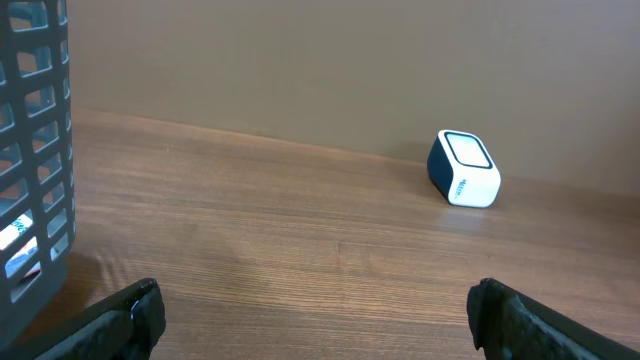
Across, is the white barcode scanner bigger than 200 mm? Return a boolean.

false

